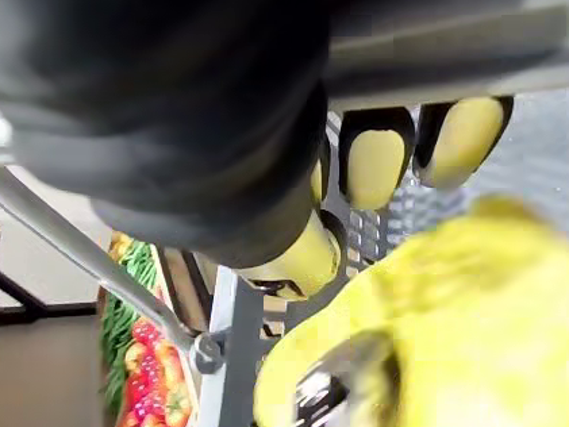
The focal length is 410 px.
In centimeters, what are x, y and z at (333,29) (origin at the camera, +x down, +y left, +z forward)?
(-3.1, -0.8, 6.8)

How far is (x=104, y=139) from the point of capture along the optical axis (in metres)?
0.054

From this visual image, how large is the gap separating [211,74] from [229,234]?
0.031m

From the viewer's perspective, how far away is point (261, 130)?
5.7 cm

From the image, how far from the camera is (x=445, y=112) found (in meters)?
0.086

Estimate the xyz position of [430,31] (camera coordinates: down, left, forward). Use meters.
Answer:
(-0.029, -0.023, 0.065)

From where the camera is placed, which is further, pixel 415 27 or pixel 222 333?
pixel 222 333

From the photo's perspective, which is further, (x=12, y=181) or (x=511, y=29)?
(x=12, y=181)

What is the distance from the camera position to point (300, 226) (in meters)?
0.088

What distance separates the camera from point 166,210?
6.3cm

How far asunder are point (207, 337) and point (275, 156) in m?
0.141

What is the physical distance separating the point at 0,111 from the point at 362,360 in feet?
0.288

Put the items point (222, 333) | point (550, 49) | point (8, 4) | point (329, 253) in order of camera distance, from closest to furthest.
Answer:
point (8, 4) → point (550, 49) → point (329, 253) → point (222, 333)

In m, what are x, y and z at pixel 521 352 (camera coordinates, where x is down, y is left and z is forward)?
(0.031, -0.052, 0.088)

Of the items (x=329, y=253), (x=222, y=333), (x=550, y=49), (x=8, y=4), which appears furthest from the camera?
(x=222, y=333)

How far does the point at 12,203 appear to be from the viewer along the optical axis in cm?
12.6

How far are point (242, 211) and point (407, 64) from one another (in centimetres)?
3.9

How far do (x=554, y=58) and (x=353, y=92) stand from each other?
0.033 metres

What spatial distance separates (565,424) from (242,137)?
0.082 metres

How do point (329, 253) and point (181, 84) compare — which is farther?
point (329, 253)

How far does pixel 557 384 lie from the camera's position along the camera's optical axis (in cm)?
8.1

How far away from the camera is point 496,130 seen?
0.090 metres

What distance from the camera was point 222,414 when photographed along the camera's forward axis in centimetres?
18.6
